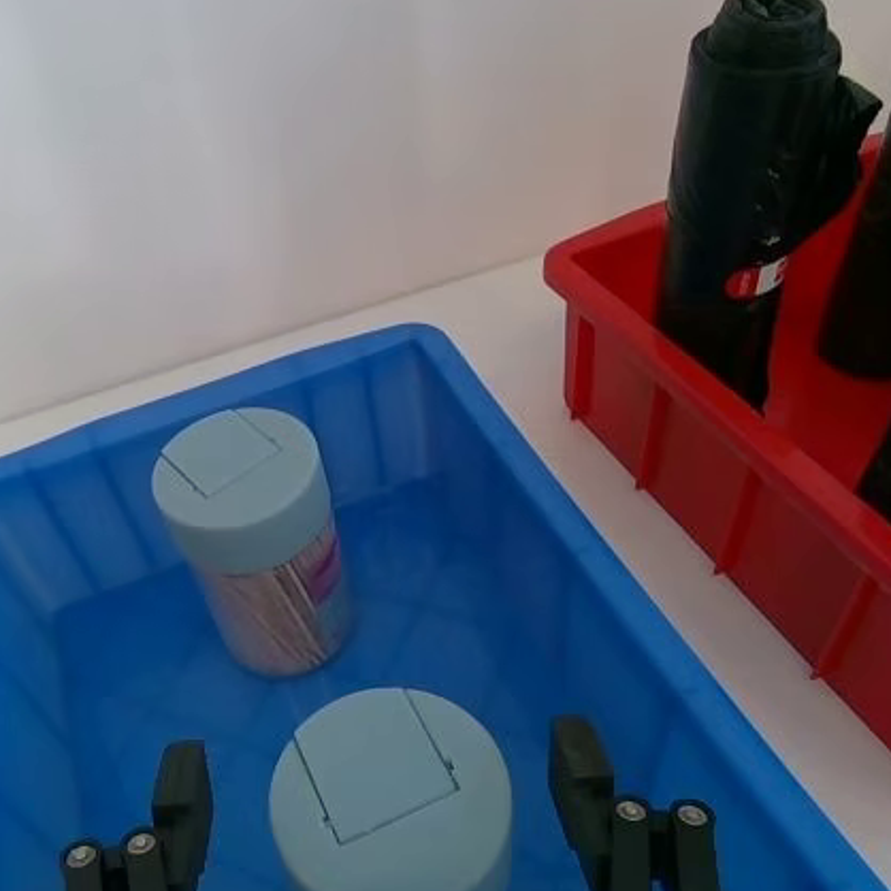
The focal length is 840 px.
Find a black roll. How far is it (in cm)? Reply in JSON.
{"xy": [774, 124], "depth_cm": 22.0}
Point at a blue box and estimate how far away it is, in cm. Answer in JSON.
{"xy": [88, 661], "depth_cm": 29.4}
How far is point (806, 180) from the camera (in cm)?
23.2
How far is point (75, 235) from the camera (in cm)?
35.8
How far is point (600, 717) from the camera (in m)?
0.23
